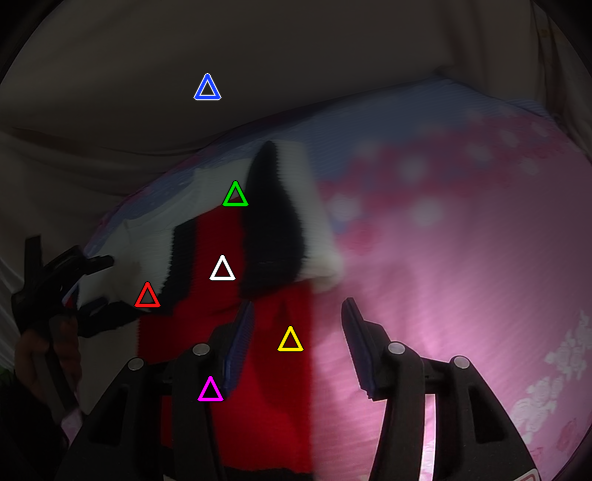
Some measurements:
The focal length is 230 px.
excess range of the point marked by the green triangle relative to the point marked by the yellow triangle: 10 centimetres
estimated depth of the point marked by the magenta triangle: 6 centimetres
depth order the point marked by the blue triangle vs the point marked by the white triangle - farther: the point marked by the blue triangle
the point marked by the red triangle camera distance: 22 centimetres
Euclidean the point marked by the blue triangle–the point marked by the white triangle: 26 centimetres
